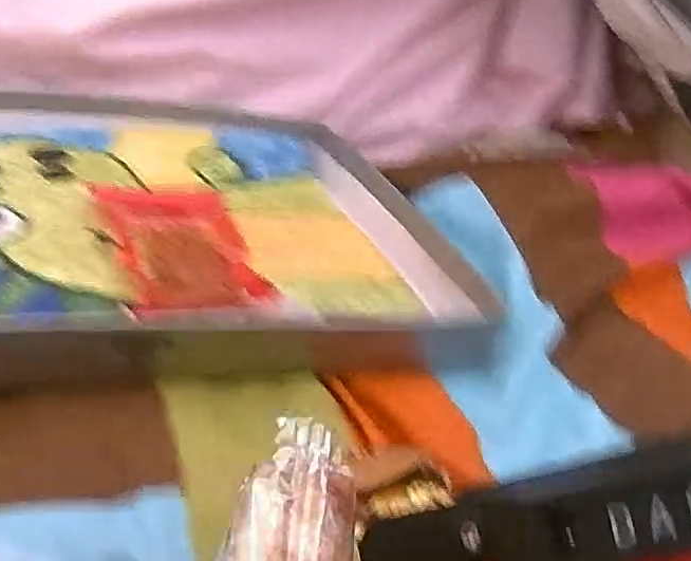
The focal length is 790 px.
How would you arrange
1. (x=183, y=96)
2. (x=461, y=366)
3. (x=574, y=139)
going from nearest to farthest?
(x=461, y=366) → (x=183, y=96) → (x=574, y=139)

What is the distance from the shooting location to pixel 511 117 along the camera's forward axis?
632 millimetres

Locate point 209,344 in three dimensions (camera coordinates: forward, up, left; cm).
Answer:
(31.1, -2.5, 5.4)

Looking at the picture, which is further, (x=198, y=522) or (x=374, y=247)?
(x=374, y=247)

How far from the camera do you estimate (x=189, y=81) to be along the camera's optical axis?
0.520 m

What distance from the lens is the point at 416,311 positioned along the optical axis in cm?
42.9

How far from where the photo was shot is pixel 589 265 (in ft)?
1.448

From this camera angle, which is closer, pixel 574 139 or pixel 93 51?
pixel 93 51

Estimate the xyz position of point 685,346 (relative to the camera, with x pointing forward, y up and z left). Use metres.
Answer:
(0.416, -0.028, -0.190)

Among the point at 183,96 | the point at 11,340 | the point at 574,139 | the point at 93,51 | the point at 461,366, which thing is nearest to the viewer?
the point at 11,340

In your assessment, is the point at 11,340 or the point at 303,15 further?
the point at 303,15

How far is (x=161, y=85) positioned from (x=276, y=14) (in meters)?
0.095

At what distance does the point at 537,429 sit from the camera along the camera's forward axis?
14.48 inches

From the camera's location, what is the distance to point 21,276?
0.349 meters

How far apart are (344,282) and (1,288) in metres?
0.181

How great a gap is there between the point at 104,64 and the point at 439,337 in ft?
0.928

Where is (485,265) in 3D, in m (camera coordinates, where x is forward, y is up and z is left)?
(0.442, 0.010, -0.078)

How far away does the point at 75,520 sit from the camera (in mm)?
250

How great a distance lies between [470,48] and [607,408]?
35.7 cm

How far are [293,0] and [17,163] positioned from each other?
221mm

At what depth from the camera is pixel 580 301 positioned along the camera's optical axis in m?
0.422

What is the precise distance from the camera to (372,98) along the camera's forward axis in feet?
1.908

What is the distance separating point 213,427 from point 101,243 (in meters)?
0.138
